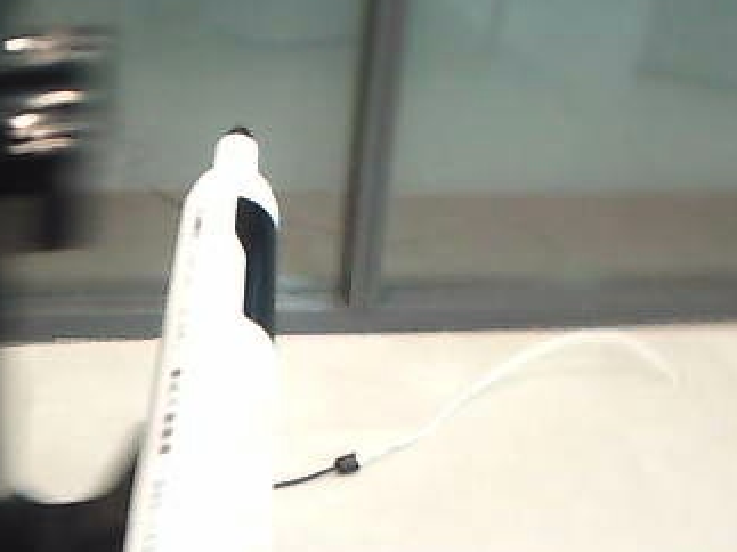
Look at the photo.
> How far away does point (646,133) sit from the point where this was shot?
about 6.0 feet
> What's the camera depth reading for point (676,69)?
about 5.8 feet
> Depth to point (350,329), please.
about 6.1 feet
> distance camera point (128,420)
about 5.1 feet
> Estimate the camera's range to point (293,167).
about 5.7 feet
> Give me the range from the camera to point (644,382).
about 6.0 feet
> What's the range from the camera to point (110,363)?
about 5.5 feet
